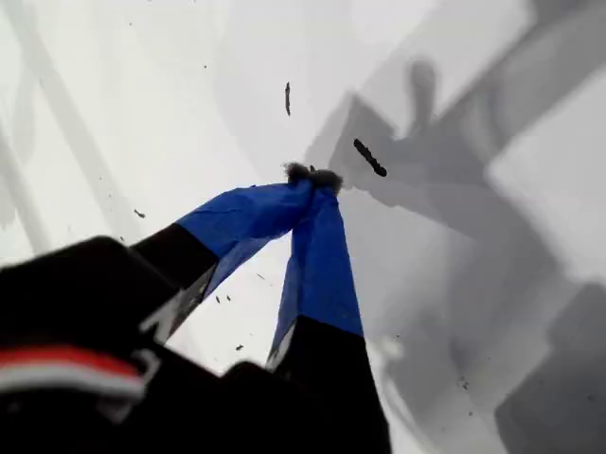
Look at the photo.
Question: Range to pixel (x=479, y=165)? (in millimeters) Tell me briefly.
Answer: The estimated depth of pixel (x=479, y=165) from the camera is 140 millimeters.

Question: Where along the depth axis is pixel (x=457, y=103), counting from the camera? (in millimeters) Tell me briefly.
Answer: The estimated depth of pixel (x=457, y=103) from the camera is 139 millimeters.

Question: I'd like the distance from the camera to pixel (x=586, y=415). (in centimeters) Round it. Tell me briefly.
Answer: Pixel (x=586, y=415) is at a depth of 14 centimeters.

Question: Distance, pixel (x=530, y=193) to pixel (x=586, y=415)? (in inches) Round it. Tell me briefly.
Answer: The estimated distance from pixel (x=586, y=415) to pixel (x=530, y=193) is 3 inches.

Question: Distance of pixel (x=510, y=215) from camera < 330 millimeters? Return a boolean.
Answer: true

